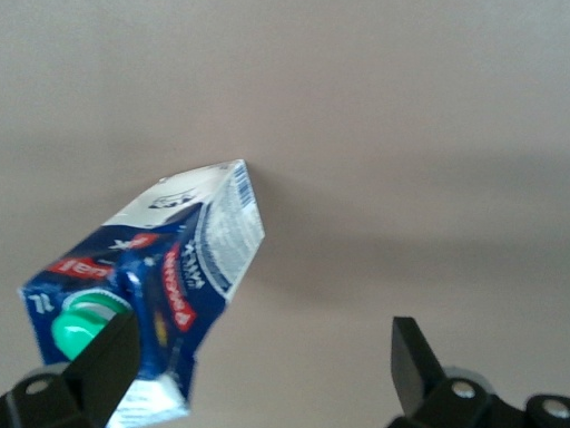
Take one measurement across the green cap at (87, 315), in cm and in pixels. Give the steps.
Physical size ≈ 3.0 cm
Edge pixels: (55, 345), (110, 295)
Size in pixels = √((110 − 55)² + (345 − 295)²) = 74 px
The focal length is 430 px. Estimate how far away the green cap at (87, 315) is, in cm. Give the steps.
Distance from the camera = focal length × physical size ÷ size in pixels = 430 × 3.0 ÷ 74 = 17.4 cm
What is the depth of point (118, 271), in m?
0.19
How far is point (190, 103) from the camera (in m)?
0.34
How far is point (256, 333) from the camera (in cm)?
39.3
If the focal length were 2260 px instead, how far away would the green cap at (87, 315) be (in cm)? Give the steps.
Distance from the camera = focal length × physical size ÷ size in pixels = 2260 × 3.0 ÷ 74 = 91.6 cm
